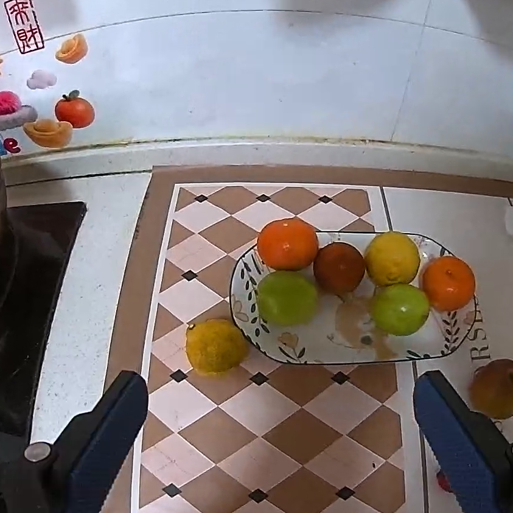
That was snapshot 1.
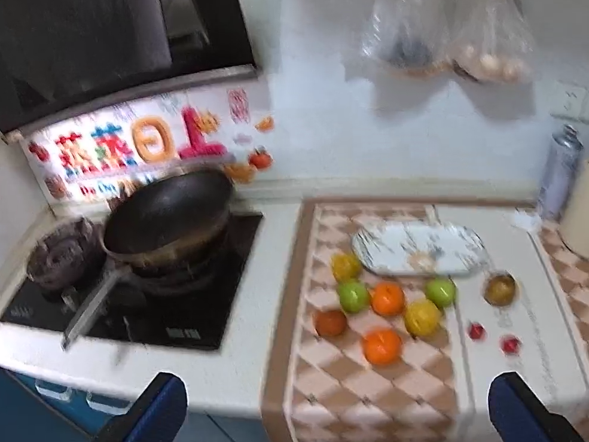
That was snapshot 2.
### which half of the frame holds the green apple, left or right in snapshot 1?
right

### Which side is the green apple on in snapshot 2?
right

